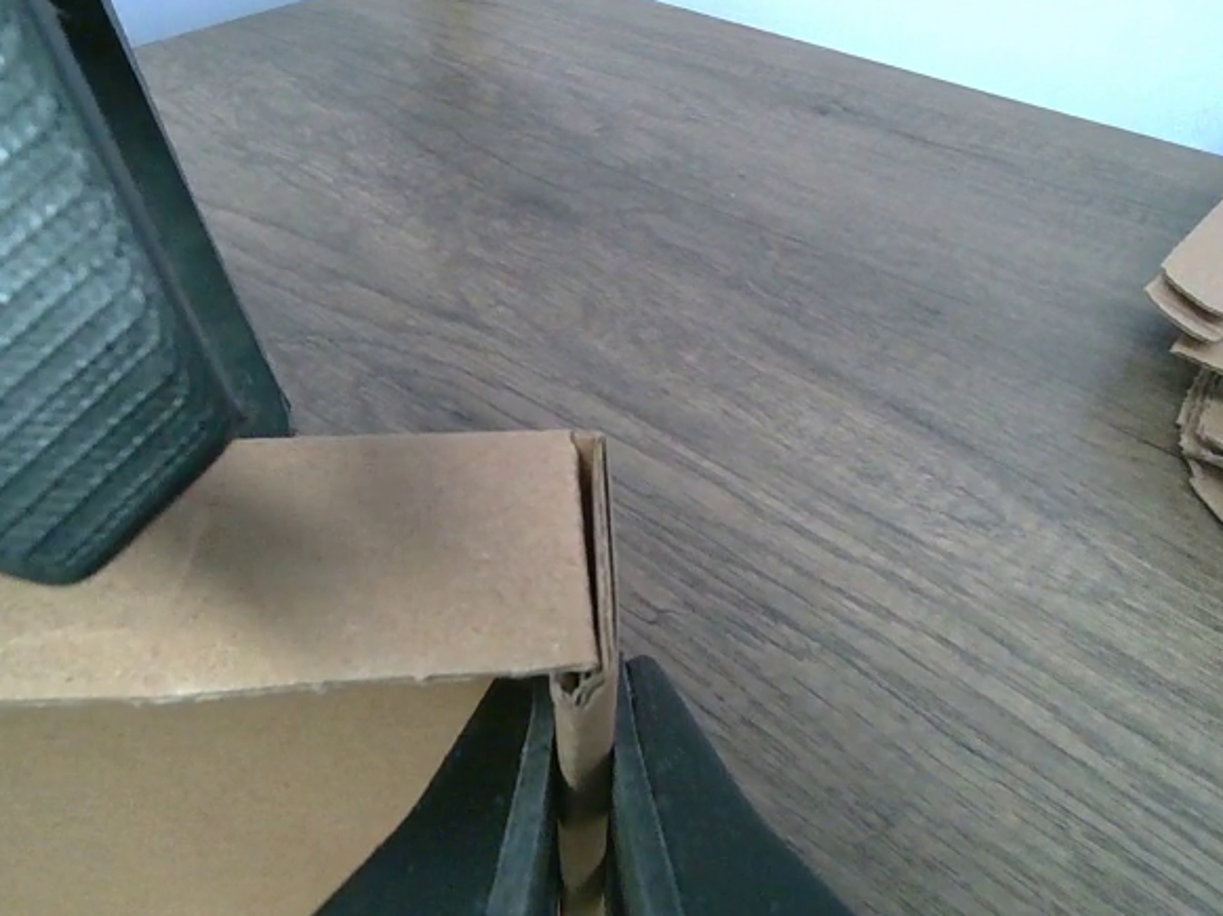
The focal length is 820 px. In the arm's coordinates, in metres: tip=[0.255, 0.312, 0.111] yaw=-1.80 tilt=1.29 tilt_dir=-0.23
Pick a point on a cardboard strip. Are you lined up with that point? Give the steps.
Cardboard strip: pixel (1203, 268)
Going straight down, the gripper lands at: (577, 707)
Offset right in the picture ≈ 0.220 m
Offset up in the picture ≈ 0.201 m
Picture right, in the arm's axes = (cos(yaw), sin(yaw)) = (cos(-1.80), sin(-1.80)) = (-0.227, -0.974)
Picture up, in the arm's axes = (-sin(yaw), cos(yaw)) = (0.974, -0.227)
Move = offset right * picture right + offset up * picture up = 0.220 * (-0.227, -0.974) + 0.201 * (0.974, -0.227) = (0.146, -0.260) m
Target = tip + move = (0.255, 0.312) + (0.146, -0.260) = (0.401, 0.052) m
Distance to move = sqrt(0.146^2 + (-0.260)^2) = 0.298 m
Lined up (within 0.02 m)? 0.298 >= 0.02, so no
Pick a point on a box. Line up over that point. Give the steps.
Box: pixel (219, 738)
Going straight down, the gripper lands at: (577, 707)
Offset right in the picture ≈ -0.053 m
Offset up in the picture ≈ 0.010 m, after correcting for the viewing angle (in raw pixels, the point is below the landing spot)
Picture right, in the arm's axes = (cos(yaw), sin(yaw)) = (cos(-1.80), sin(-1.80)) = (-0.227, -0.974)
Picture up, in the arm's axes = (-sin(yaw), cos(yaw)) = (0.974, -0.227)
Move = offset right * picture right + offset up * picture up = -0.053 * (-0.227, -0.974) + 0.010 * (0.974, -0.227) = (0.022, 0.049) m
Target = tip + move = (0.255, 0.312) + (0.022, 0.049) = (0.277, 0.361) m
Distance to move = sqrt(0.022^2 + 0.049^2) = 0.054 m
Lined up before moving (within 0.02 m)? 0.054 >= 0.02, so no
